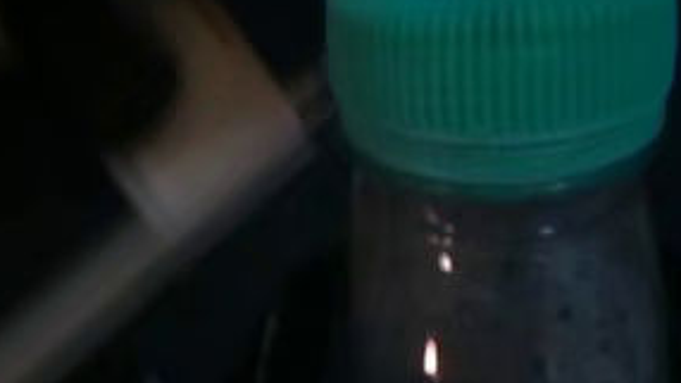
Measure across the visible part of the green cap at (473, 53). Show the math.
Real size ~ 2.7 cm
Edge pixels: (327, 53), (675, 53)
Apparent size = 675 - 327 = 348 px
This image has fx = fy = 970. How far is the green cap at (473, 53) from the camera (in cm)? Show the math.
Depth = focal length * real size / apparent size = 970 * 2.7 / 348 = 7.5 cm
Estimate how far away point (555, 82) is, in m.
0.070
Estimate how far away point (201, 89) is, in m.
0.698
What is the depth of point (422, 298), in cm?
7.8
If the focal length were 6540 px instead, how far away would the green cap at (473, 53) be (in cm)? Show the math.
Depth = focal length * real size / apparent size = 6540 * 2.7 / 348 = 50.7 cm
